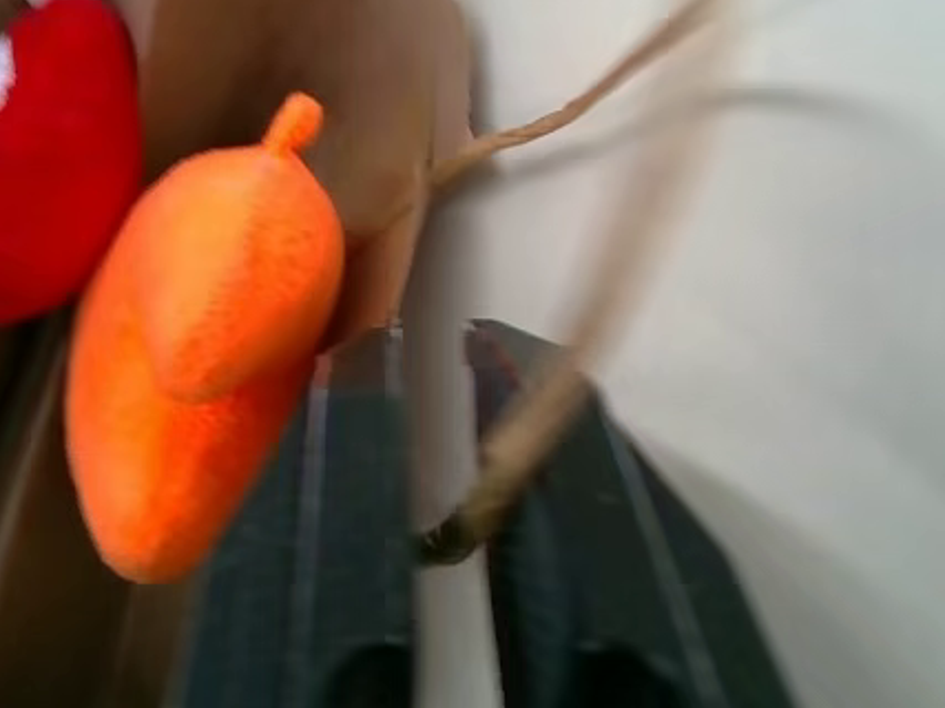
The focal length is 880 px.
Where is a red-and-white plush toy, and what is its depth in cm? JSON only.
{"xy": [21, 167], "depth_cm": 16.6}
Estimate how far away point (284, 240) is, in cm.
13.6
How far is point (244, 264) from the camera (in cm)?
13.3
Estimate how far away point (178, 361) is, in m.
0.125
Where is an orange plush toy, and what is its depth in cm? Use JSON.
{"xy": [204, 335], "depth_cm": 12.6}
